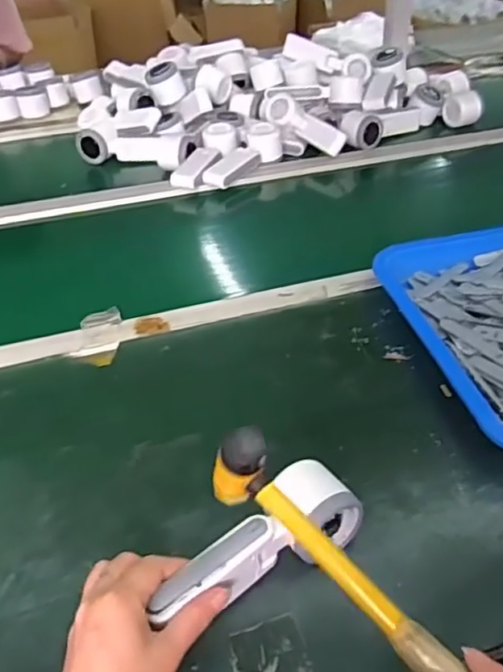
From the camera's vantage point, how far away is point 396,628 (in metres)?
0.30

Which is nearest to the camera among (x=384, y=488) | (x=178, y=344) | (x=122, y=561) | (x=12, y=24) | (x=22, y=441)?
(x=122, y=561)

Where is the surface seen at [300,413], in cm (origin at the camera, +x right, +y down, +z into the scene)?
(4.5, 7.2, 57.0)

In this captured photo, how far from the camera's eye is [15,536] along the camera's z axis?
1.592ft

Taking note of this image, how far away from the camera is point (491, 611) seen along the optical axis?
1.387ft

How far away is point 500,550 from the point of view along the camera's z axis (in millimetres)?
450

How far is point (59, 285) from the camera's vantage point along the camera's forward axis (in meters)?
1.68

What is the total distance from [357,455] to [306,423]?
2.16 inches

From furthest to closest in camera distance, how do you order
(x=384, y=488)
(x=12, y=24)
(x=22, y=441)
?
(x=12, y=24) → (x=22, y=441) → (x=384, y=488)

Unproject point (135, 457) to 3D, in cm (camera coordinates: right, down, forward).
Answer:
(-10.3, 10.8, 55.0)

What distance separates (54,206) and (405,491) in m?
0.72

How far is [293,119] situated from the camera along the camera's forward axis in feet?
3.46

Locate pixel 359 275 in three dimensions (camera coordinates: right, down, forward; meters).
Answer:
(0.128, -0.072, 0.733)

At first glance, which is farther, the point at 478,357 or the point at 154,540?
the point at 478,357

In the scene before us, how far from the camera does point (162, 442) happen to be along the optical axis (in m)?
0.56

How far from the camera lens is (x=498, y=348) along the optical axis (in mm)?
590

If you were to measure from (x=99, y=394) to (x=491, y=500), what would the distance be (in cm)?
36.6

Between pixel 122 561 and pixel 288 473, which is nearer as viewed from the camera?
pixel 122 561

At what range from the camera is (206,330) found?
2.238 feet

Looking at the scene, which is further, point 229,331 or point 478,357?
point 229,331

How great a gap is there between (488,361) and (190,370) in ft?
0.95

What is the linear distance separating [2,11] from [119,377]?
55.18 inches

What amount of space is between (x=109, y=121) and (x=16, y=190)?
35.2 centimetres
